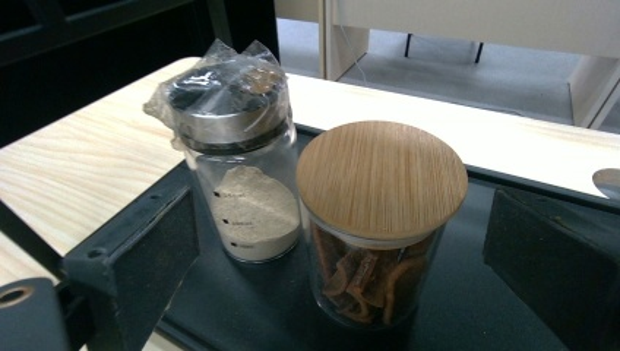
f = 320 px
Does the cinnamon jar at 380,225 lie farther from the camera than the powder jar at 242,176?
no
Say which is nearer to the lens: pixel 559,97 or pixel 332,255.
pixel 332,255
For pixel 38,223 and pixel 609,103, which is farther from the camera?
pixel 609,103
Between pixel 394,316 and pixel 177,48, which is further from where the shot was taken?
pixel 177,48
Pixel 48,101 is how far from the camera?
0.832 m
